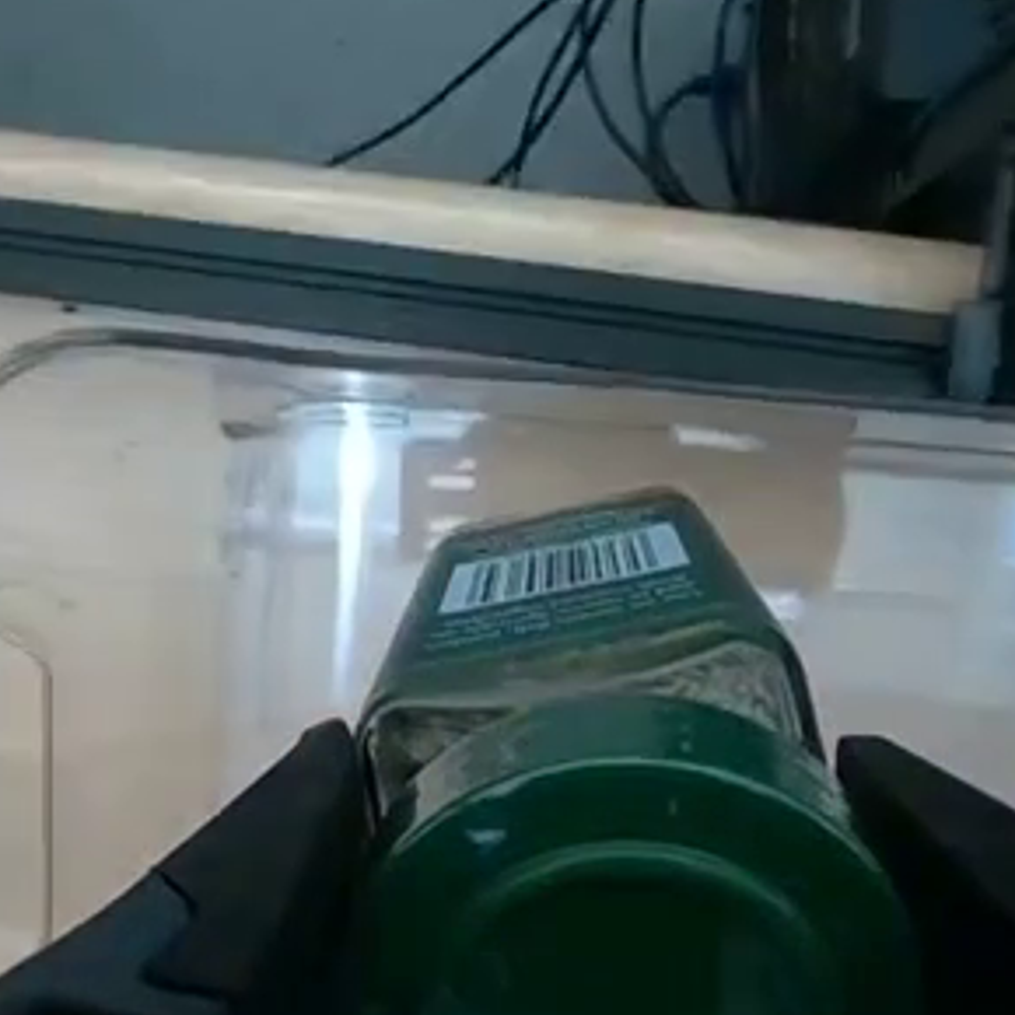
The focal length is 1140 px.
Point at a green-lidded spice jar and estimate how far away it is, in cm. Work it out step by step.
Position in the image: (635, 1013)
Edge pixels: (379, 848), (862, 848)
Span in pixels = 862 − 379 = 483 px
Real span ≈ 3.2 cm
Depth = focal length × real span / span in pixels = 1140 × 3.2 / 483 = 7.6 cm
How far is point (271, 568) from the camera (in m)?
0.266
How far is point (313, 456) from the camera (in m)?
0.260
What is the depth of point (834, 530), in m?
0.253
